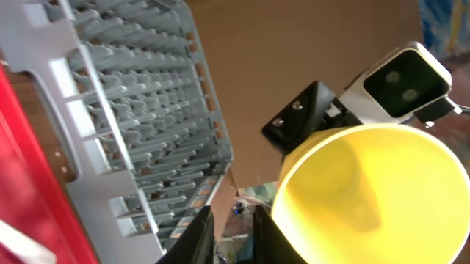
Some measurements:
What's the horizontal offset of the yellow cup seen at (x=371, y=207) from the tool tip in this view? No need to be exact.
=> Estimate: 8 centimeters right.
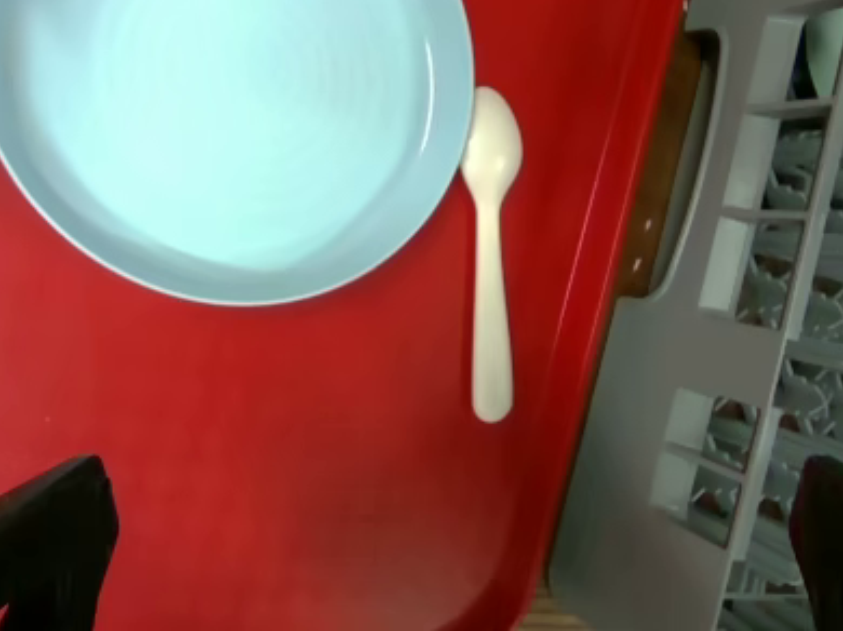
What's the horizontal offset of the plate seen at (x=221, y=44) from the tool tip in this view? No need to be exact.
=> Estimate: 9 centimeters left.
